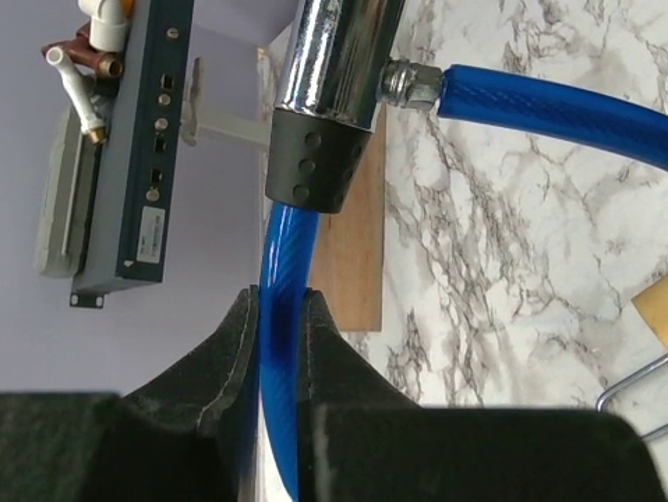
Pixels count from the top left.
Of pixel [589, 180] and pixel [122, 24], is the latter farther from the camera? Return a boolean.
True
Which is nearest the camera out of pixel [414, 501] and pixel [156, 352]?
Pixel [414, 501].
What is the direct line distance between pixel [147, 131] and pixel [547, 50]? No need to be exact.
16 inches.
